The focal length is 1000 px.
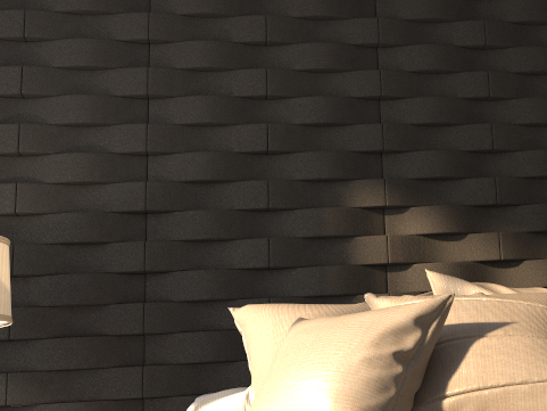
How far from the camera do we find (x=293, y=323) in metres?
2.68

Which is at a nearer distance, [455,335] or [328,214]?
[455,335]

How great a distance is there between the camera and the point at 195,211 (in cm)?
344

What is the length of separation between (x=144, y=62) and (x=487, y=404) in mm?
1840

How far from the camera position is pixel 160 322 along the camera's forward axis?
3379 millimetres

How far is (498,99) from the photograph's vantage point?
3594 millimetres

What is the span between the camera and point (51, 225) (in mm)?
3434

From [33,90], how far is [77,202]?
1.32 ft

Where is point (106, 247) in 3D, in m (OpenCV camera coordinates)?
(-0.53, 0.13, 3.44)

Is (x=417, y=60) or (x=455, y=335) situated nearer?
(x=455, y=335)

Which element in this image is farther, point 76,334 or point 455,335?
point 76,334

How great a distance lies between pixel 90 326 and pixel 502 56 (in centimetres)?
171

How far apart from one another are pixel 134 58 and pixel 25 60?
1.16ft

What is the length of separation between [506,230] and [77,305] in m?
1.46

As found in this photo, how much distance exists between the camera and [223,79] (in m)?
3.56

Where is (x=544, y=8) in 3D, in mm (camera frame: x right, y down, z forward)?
(1008, -739, 3629)

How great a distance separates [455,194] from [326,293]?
1.90 feet

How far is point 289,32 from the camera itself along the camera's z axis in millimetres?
3586

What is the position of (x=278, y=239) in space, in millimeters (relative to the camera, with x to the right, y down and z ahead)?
(19, 114, 3437)

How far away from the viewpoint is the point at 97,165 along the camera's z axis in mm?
3463

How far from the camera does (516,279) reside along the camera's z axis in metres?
3.47
